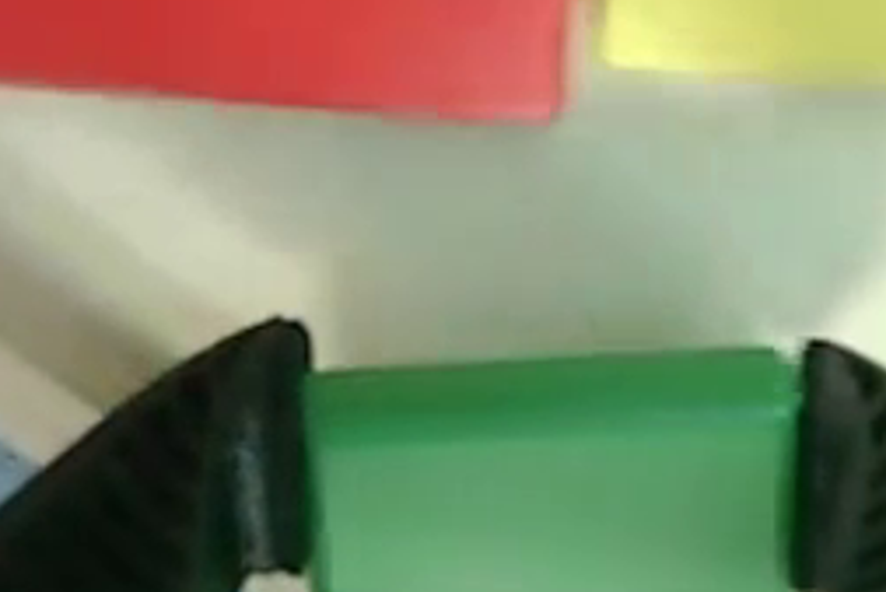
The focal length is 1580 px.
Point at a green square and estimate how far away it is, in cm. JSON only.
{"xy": [551, 537], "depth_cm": 11.0}
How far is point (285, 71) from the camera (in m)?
0.109
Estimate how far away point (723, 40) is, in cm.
10.5
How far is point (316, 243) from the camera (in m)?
0.127
